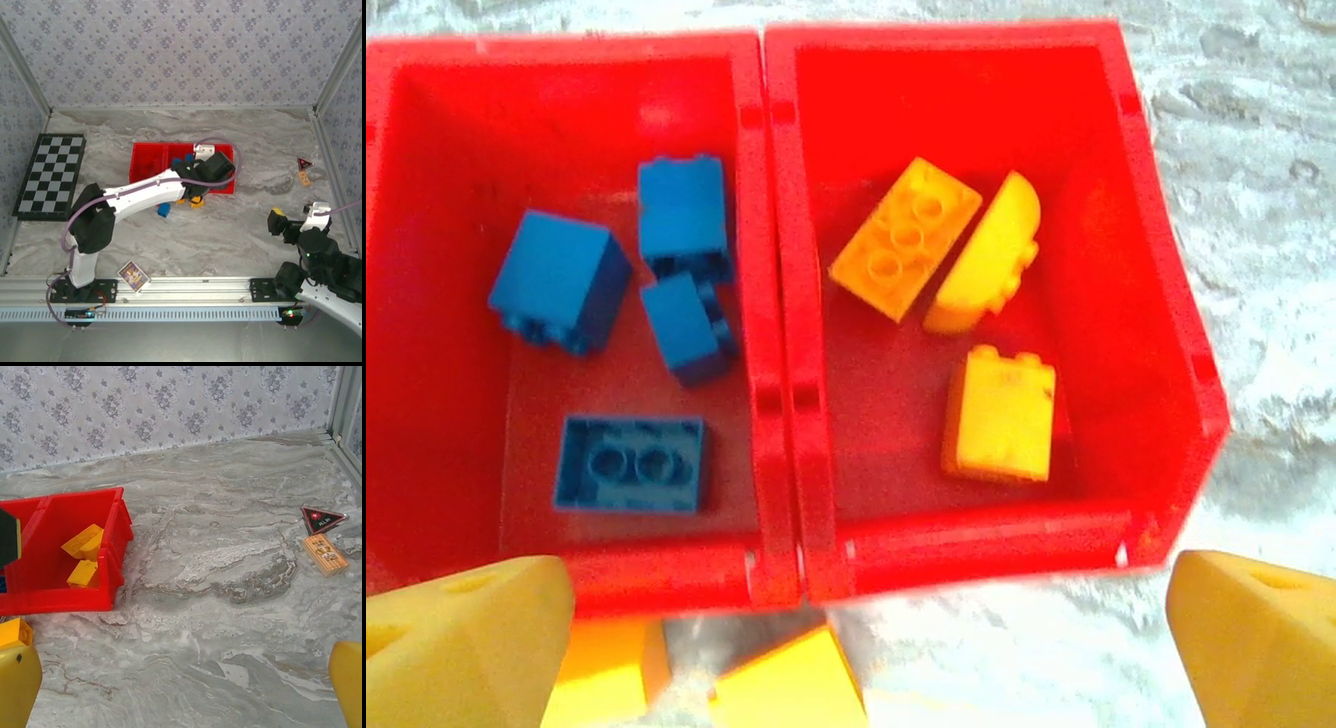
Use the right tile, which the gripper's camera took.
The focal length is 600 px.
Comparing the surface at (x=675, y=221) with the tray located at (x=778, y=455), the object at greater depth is the surface at (x=675, y=221).
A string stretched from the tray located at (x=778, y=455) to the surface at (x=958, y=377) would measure 0.093 m.
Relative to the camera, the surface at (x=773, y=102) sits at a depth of 0.180 m.
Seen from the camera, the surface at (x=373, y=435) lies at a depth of 0.155 m.
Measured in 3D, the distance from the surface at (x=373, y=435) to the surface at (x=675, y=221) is 0.112 m.
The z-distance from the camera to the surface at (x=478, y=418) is 0.205 m.
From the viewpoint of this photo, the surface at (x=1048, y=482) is 0.230 m away.
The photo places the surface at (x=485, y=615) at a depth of 0.074 m.
